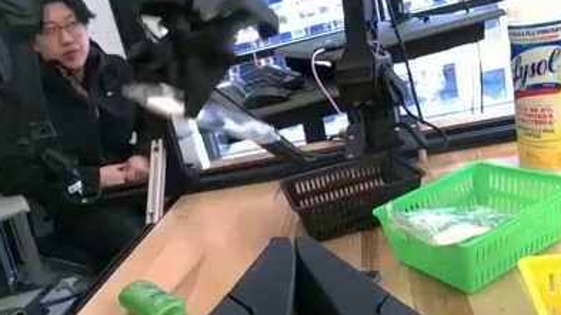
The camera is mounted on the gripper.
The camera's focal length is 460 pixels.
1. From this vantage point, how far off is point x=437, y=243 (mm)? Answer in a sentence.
From where the picture was taken, point x=437, y=243 is about 364 millimeters away.
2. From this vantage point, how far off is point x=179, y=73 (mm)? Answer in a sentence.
From where the picture was taken, point x=179, y=73 is about 456 millimeters away.
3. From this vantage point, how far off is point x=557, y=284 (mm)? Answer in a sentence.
From where the picture was taken, point x=557, y=284 is about 319 millimeters away.
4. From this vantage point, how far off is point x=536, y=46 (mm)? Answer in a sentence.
From where the picture was taken, point x=536, y=46 is about 520 millimeters away.
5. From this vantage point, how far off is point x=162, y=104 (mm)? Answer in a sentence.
From where the picture was taken, point x=162, y=104 is about 458 millimeters away.
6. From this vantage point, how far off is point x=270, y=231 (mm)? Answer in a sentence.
From where the picture was taken, point x=270, y=231 is about 598 millimeters away.
